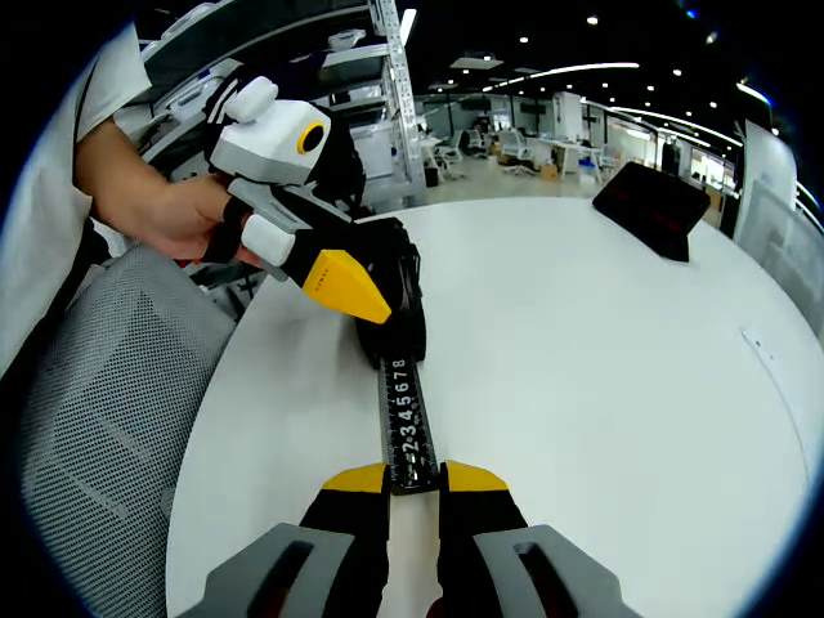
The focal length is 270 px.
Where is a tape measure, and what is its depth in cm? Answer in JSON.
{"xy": [410, 451], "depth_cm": 11.7}
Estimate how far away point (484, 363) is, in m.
0.181
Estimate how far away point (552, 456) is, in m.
0.124
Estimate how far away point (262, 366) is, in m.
0.204
